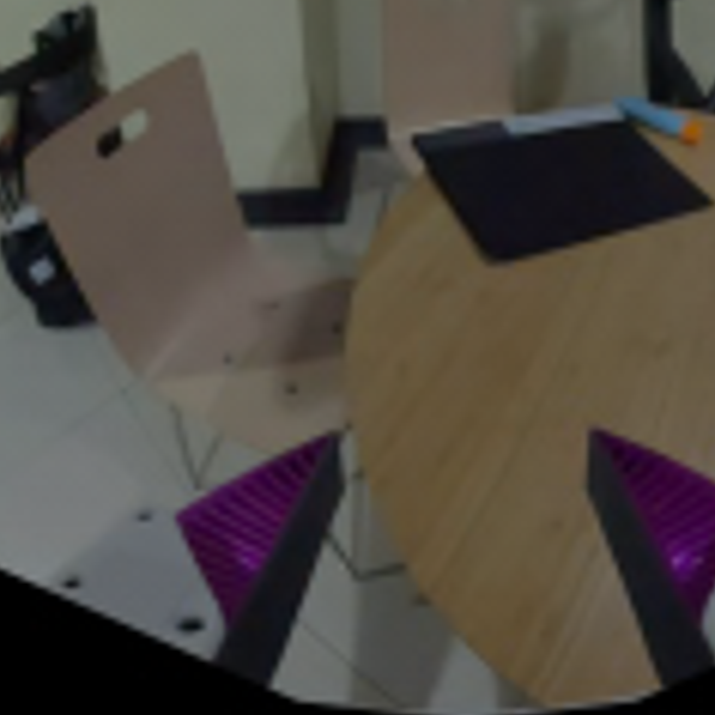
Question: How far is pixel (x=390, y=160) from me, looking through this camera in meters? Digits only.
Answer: 2.13

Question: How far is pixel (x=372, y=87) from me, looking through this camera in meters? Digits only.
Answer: 1.94

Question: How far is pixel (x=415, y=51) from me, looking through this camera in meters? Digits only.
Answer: 1.20

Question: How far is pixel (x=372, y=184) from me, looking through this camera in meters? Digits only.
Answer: 2.03

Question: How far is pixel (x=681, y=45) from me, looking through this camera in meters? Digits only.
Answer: 1.61

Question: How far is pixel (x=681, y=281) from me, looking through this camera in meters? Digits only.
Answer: 0.46

